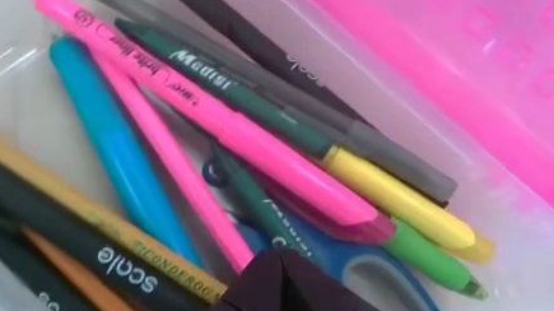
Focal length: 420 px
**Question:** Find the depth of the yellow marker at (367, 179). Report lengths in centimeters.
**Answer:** 13.8 centimeters

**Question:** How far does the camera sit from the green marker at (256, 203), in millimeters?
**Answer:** 136 millimeters

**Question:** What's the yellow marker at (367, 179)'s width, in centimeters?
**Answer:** 1.0 centimeters

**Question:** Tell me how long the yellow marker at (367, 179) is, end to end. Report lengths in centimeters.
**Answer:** 7.1 centimeters

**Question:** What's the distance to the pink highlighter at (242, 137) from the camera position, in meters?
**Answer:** 0.136 meters

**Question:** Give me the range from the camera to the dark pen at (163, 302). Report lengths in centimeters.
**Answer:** 11.9 centimeters

